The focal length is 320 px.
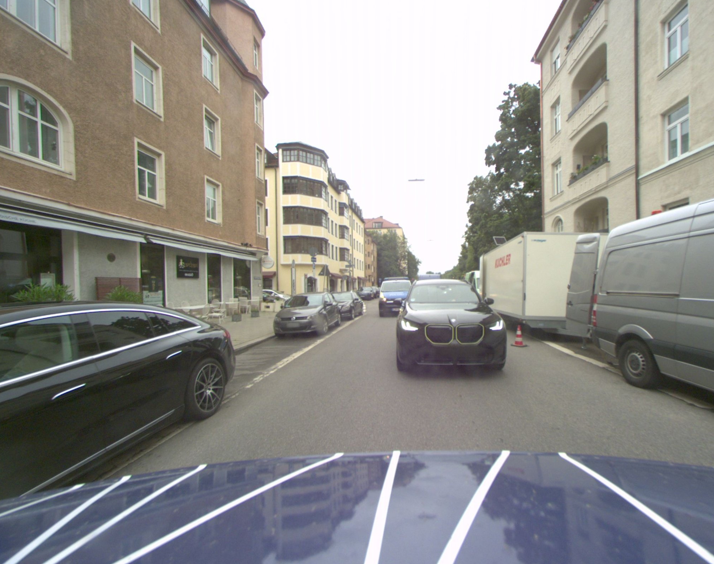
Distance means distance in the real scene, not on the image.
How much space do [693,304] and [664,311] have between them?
377mm

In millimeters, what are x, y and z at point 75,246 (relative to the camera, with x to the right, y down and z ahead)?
(-7916, -1009, 10394)

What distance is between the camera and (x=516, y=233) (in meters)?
33.7

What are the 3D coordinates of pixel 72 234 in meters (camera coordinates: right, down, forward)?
(-7.61, -1.28, 9.93)

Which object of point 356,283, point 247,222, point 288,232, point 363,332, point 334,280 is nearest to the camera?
point 363,332

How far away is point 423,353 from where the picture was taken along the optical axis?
16.8 ft

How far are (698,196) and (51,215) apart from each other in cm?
1972

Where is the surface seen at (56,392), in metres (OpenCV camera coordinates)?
(-2.17, 0.81, 2.66)

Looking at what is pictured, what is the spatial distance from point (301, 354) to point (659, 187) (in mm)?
14707

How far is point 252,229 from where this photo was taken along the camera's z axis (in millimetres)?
19967

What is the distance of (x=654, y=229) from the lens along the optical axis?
4161mm

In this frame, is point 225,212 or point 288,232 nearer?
point 225,212

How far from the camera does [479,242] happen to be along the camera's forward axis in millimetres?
35669

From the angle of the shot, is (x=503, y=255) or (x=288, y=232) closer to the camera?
(x=503, y=255)

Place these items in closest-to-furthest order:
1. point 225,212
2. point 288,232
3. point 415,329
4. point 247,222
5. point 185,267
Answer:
point 415,329 < point 185,267 < point 225,212 < point 247,222 < point 288,232

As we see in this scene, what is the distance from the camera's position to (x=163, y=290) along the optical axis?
1352cm

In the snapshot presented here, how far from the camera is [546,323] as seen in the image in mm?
7792

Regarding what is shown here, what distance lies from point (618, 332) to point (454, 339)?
2556 millimetres

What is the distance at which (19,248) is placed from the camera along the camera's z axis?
1337cm

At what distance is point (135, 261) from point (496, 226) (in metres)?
30.4

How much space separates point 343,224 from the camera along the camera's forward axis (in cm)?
4647

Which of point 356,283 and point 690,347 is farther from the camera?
point 356,283

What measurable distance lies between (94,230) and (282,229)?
83.8ft
